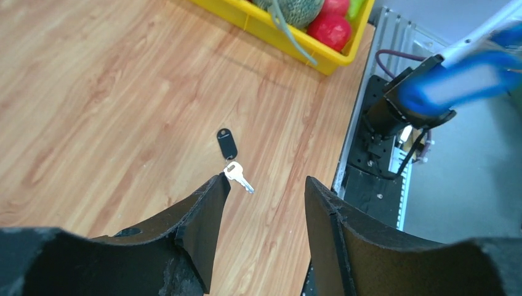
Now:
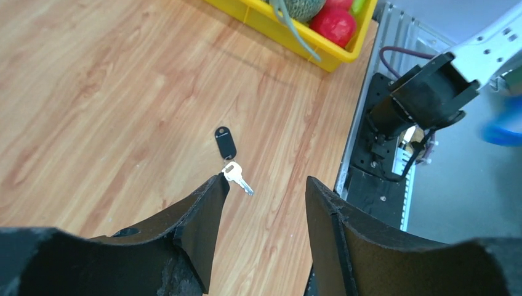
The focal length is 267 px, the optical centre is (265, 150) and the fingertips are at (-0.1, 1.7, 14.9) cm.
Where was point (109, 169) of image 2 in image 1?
[118, 169]
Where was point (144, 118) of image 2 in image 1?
[150, 121]
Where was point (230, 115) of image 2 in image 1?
[231, 117]
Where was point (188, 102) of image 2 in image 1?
[192, 105]
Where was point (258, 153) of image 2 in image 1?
[258, 153]
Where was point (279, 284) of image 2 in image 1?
[278, 278]
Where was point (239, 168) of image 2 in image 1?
[240, 168]
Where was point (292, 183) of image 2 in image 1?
[290, 182]
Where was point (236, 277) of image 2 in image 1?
[237, 270]
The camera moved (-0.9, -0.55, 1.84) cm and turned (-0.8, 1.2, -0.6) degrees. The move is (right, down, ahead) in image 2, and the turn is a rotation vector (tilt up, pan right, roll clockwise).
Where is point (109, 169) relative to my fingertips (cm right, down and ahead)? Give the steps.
In image 1: (118, 169)
Lens distortion: small
With the camera's turn undone = (118, 169) rotated by (0.8, -1.2, 0.6) degrees = (111, 164)
Parallax in y = 164 - 169 = -5 px, too small to triangulate
Depth: about 31.8 cm
Right of the camera: about -18.8 cm
Down from the camera: about 2.3 cm
From the fingertips = (right, down, depth) - fingertips = (-18.8, 2.3, 31.8) - (-0.1, 1.7, 14.9) = (-18.7, 0.6, 16.9) cm
Between the fingers? no
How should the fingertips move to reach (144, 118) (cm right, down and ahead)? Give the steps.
In image 1: (150, 121)
Lens distortion: small
With the camera's turn undone = (150, 121) rotated by (0.8, -1.2, 0.6) degrees = (143, 116)
Parallax in y = 116 - 118 = -2 px, too small to triangulate
Depth: about 35.0 cm
Right of the camera: about -16.0 cm
Down from the camera: about -4.3 cm
From the fingertips = (right, down, depth) - fingertips = (-16.0, -4.3, 35.0) - (-0.1, 1.7, 14.9) = (-15.9, -6.0, 20.1) cm
Between the fingers? no
